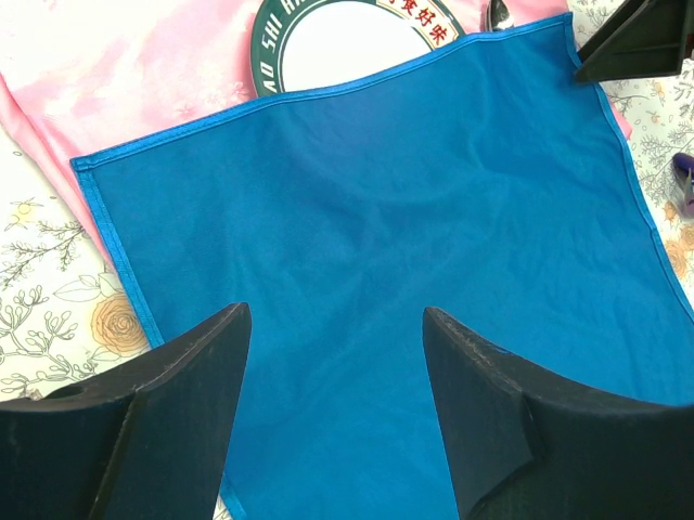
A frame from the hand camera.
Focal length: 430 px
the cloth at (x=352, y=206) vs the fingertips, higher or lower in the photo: Higher.
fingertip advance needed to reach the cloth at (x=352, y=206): 6.2 inches.
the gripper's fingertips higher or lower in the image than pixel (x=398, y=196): Lower.
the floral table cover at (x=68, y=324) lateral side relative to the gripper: Left.
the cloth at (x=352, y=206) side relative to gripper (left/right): Right.
